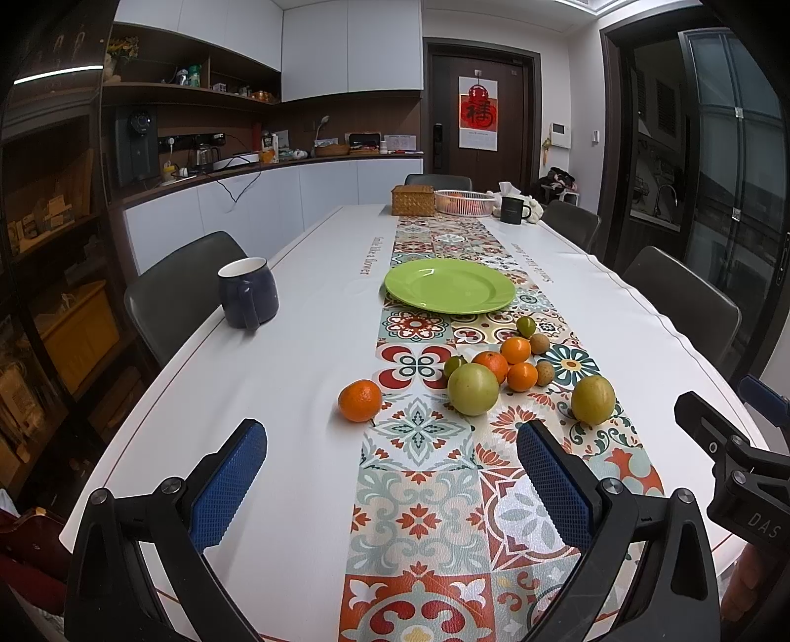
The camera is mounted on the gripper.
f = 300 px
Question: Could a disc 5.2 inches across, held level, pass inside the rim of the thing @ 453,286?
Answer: Yes.

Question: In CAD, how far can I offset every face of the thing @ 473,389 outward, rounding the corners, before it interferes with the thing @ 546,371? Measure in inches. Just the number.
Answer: 2.7

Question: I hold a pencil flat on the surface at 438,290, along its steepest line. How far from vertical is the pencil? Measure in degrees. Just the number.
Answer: 87

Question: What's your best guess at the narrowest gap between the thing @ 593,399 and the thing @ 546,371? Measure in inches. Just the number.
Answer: 1.5

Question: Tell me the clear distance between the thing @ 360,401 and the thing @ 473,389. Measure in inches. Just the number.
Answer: 2.4

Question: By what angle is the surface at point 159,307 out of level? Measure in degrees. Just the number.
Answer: 59

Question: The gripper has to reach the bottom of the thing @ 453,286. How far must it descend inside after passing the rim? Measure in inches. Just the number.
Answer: 0.6

